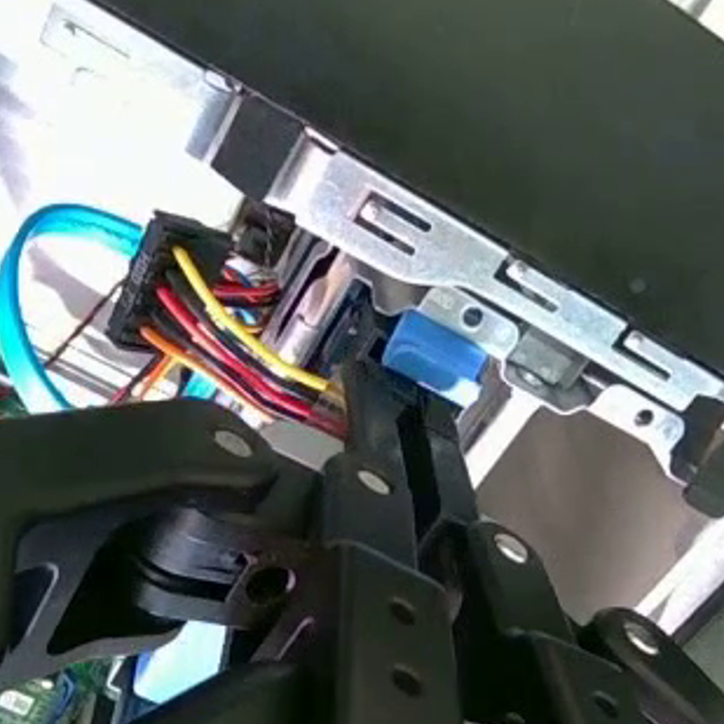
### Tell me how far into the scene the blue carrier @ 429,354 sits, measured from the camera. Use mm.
I'd estimate 152 millimetres.

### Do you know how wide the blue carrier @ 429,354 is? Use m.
Around 0.010 metres, I'd say.

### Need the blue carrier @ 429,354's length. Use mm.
17 millimetres, roughly.

